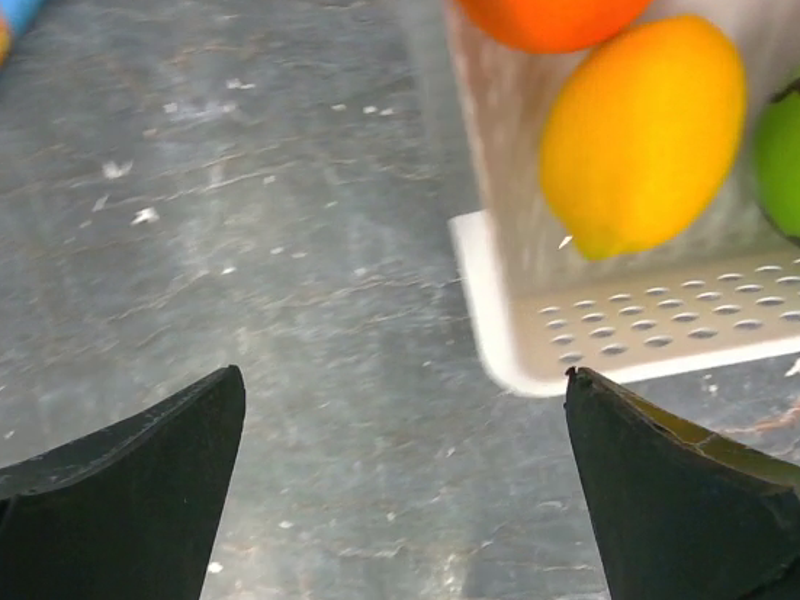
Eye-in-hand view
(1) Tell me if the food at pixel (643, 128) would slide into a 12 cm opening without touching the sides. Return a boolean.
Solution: true
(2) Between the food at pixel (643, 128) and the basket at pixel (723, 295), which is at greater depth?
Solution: the basket
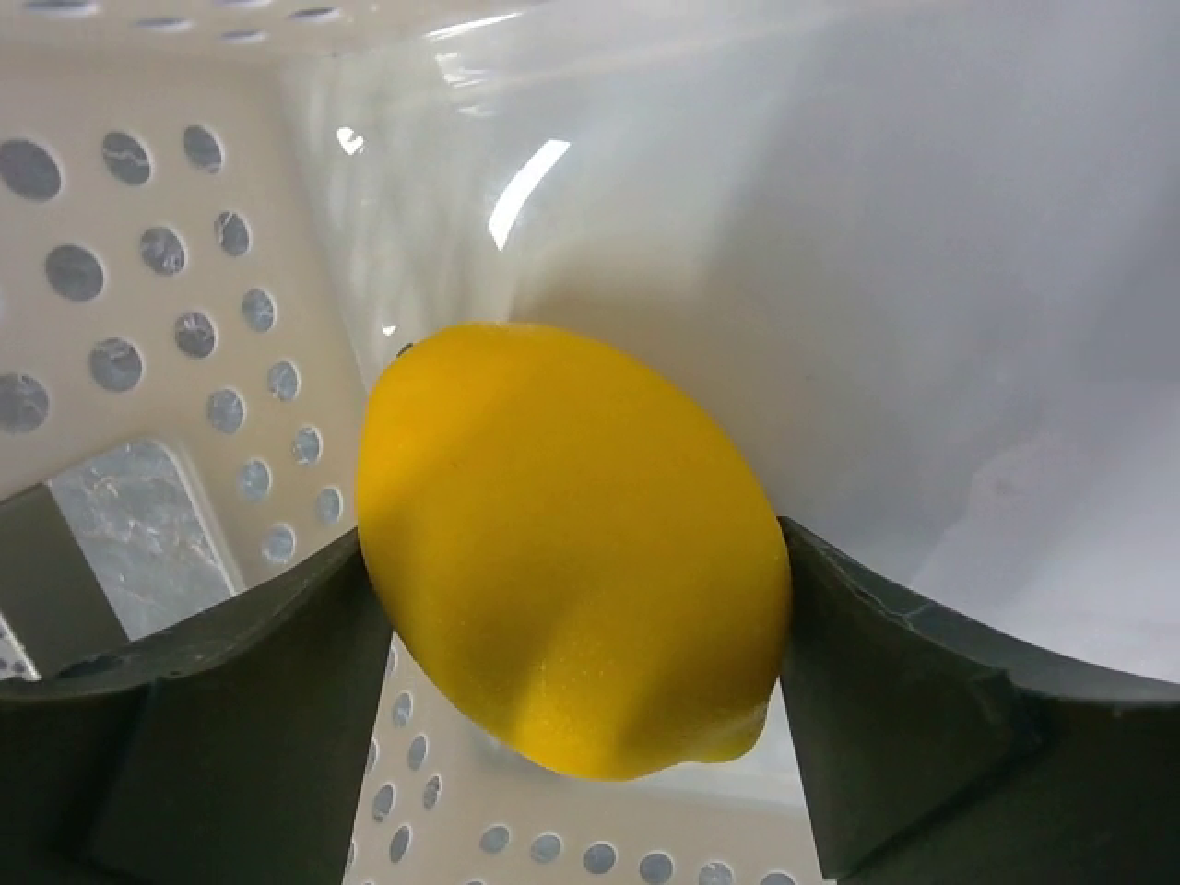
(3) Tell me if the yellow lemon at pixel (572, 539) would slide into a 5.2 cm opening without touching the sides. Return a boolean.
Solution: false
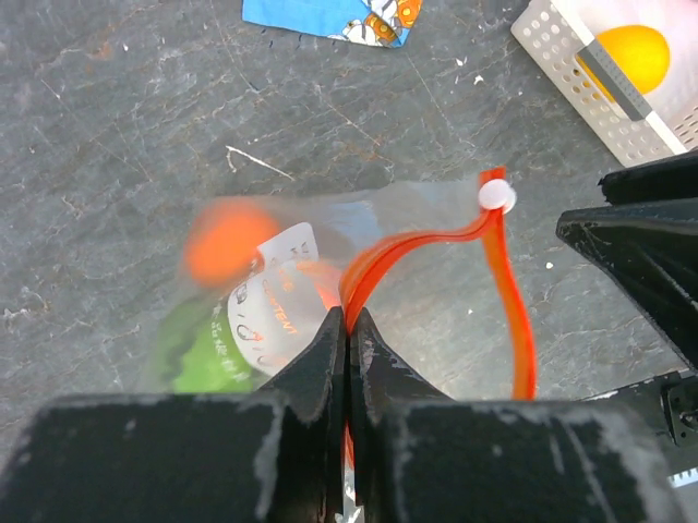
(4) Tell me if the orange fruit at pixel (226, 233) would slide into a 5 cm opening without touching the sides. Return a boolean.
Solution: false
